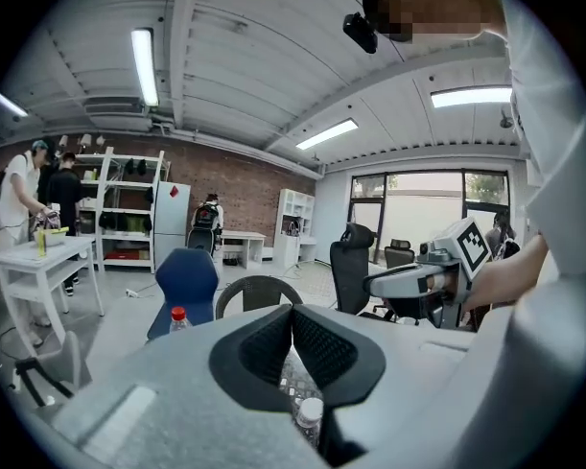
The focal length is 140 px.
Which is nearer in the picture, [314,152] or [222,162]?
[222,162]

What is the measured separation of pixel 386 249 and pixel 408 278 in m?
2.40

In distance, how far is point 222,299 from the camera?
2.627ft

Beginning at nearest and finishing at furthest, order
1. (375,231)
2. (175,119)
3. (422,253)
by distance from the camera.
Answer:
1. (422,253)
2. (175,119)
3. (375,231)

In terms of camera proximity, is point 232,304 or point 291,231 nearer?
point 232,304

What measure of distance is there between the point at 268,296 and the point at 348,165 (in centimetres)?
364.6

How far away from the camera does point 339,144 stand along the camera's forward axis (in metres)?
2.72

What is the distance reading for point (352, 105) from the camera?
157.0 cm

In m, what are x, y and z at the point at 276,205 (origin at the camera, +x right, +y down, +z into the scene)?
(-0.432, -0.766, 3.741)

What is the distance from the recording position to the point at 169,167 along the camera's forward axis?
2.11m

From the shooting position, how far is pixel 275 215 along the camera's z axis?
3767mm

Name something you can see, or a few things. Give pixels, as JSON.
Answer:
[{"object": "white-capped clear container", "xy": [310, 413]}]

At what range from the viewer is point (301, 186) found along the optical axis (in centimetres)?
410.3

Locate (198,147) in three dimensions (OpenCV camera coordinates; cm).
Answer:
(-197.6, -182.7, 238.7)

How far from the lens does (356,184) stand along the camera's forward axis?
362.4 centimetres

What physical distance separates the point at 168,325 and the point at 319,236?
391.9 cm

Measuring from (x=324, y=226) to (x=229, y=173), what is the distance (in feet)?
9.33

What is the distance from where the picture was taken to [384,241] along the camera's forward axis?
9.850 feet
